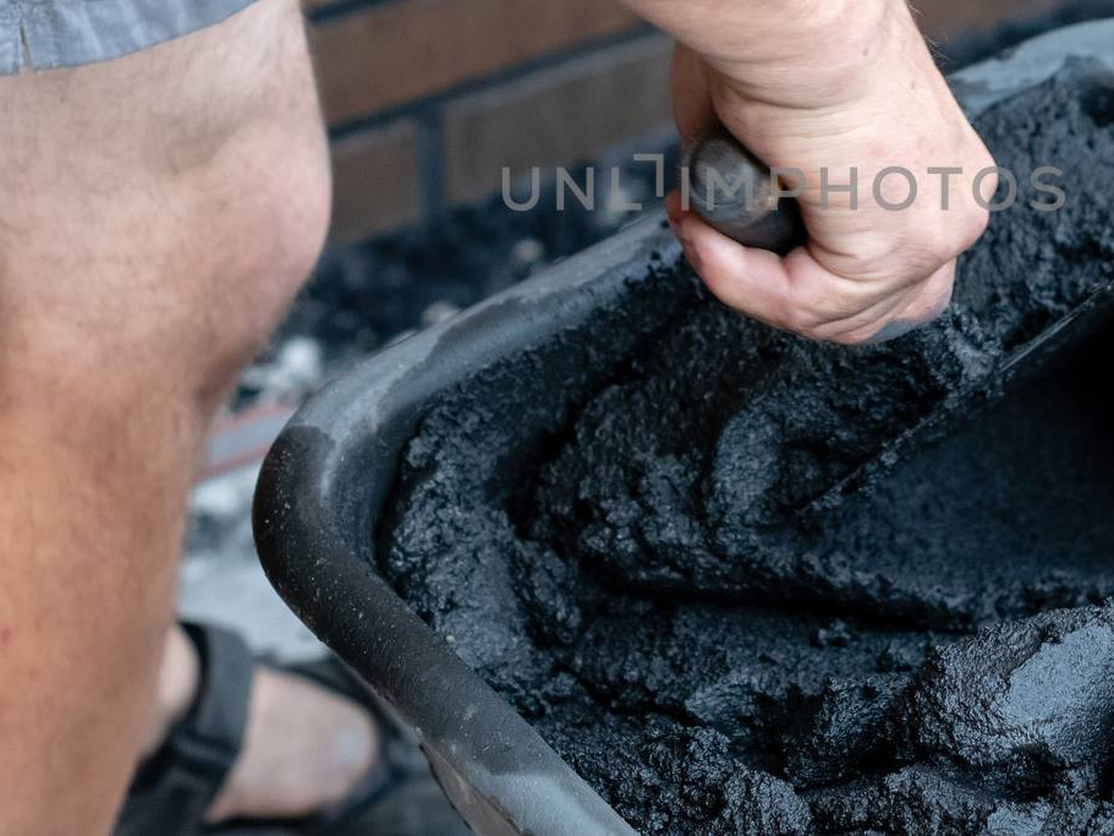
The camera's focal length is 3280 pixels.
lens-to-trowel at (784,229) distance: 39.9 inches
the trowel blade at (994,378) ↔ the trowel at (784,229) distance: 4.6 inches
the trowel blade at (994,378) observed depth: 43.0 inches
